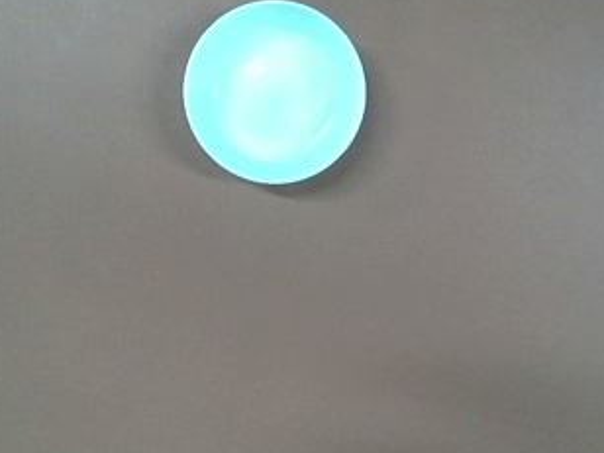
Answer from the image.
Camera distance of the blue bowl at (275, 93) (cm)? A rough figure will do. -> 53 centimeters.
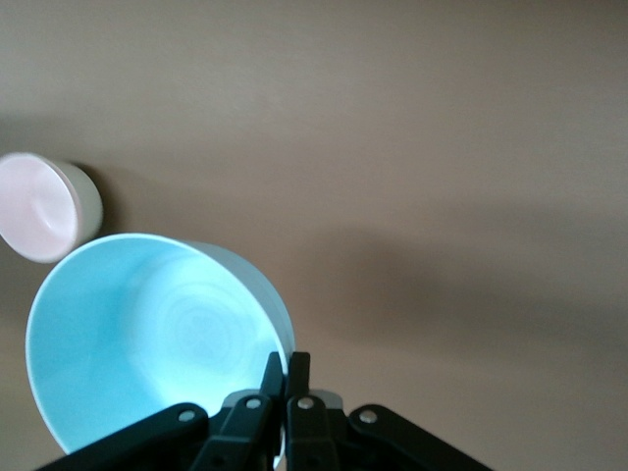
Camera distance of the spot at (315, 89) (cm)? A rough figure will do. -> 37 centimeters.
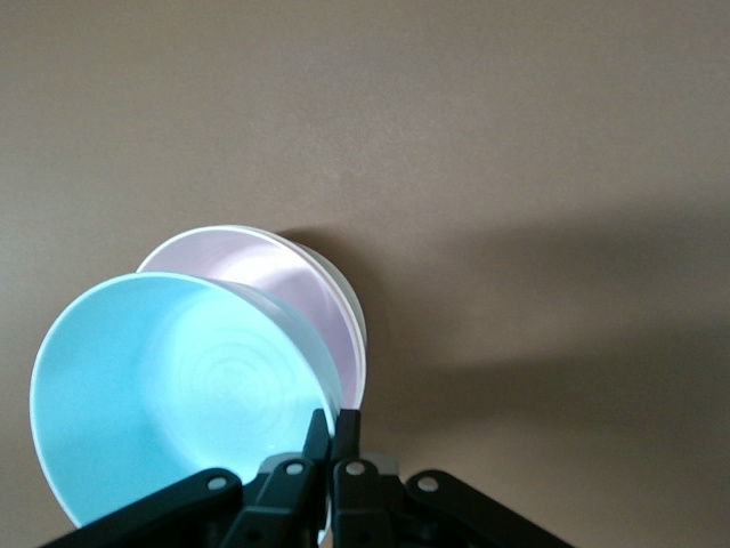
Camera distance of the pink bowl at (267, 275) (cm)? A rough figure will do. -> 23 centimeters.
